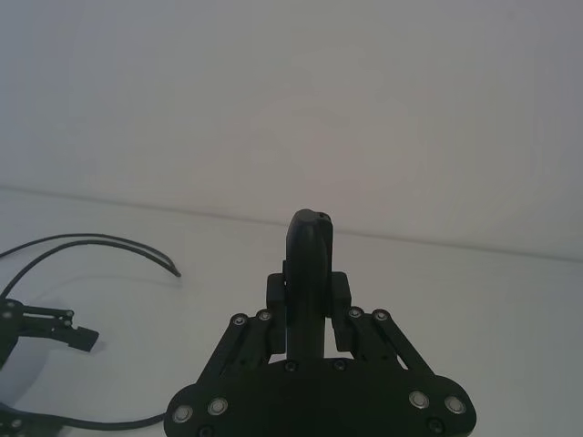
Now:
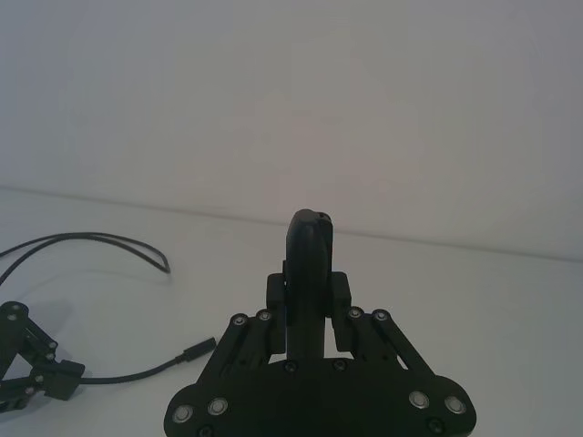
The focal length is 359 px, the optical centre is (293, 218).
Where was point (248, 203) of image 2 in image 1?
[251, 205]
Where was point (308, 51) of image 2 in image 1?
[308, 56]
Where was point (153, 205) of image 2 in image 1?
[158, 208]
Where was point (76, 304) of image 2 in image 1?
[85, 308]
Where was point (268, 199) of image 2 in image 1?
[270, 202]
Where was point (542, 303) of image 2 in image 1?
[541, 301]
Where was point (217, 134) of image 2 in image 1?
[219, 138]
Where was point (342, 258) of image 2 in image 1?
[342, 257]
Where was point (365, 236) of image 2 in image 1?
[367, 236]
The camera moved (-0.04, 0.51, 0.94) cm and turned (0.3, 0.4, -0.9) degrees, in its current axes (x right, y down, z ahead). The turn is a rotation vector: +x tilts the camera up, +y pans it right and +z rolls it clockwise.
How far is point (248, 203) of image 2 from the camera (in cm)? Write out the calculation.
Match in image 1: (251, 205)
Lens distortion: small
Corrected for the turn = (251, 205) rotated by (-0.3, -0.4, 0.9) degrees = (249, 206)
Parallax in y = 206 − 203 = 3 px, too small to triangulate
Depth ≈ 58.7 cm
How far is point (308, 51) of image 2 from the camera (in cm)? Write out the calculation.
Match in image 1: (308, 56)
Lens distortion: small
Corrected for the turn = (308, 56) rotated by (-0.3, -0.4, 0.9) degrees = (308, 59)
Parallax in y = 59 − 51 = 8 px, too small to triangulate
Depth ≈ 46.1 cm
